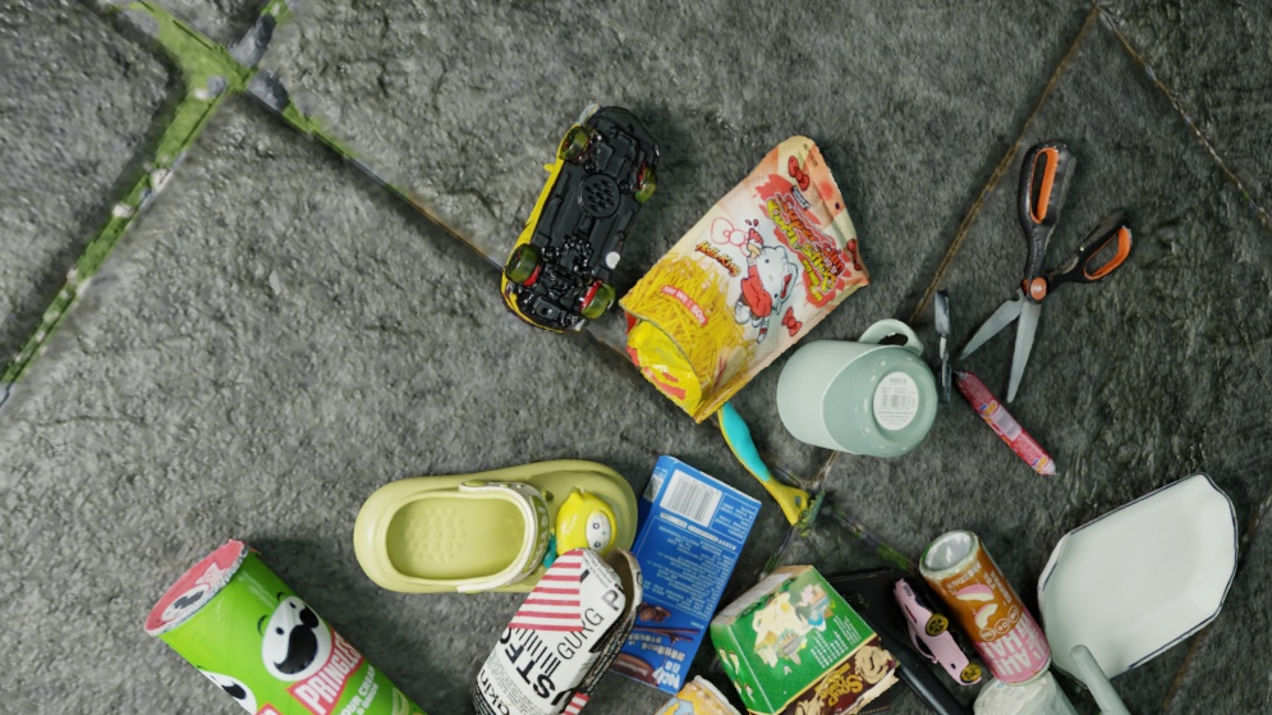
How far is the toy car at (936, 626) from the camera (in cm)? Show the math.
Opposite edges: (893, 591), (983, 681)
True size parallel to the image plane ≈ 10.6 cm
Size in pixels = √((983 − 893)² + (681 − 591)²) = 127 px
Focal length ≈ 1170 px
Depth = focal length × true size ÷ size in pixels = 1170 × 10.6 ÷ 127 = 97.7 cm
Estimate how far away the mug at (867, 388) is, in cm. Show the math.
Opposite edges: (776, 389), (938, 390)
True size parallel to the image plane ≈ 12.1 cm
Size in pixels = √((938 − 776)² + (390 − 389)²) = 162 px
Depth = focal length × true size ÷ size in pixels = 1170 × 12.1 ÷ 162 = 87.4 cm
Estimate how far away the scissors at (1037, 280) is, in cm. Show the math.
Opposite edges: (1133, 238), (1005, 399)
True size parallel to the image plane ≈ 17.8 cm
Size in pixels = √((1133 − 1005)² + (399 − 238)²) = 206 px
Depth = focal length × true size ÷ size in pixels = 1170 × 17.8 ÷ 206 = 101.1 cm
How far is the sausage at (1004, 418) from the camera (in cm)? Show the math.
Opposite edges: (955, 372), (1051, 475)
True size parallel to the image plane ≈ 12.2 cm
Size in pixels = √((1051 − 955)² + (475 − 372)²) = 141 px
Depth = focal length × true size ÷ size in pixels = 1170 × 12.2 ÷ 141 = 101.2 cm
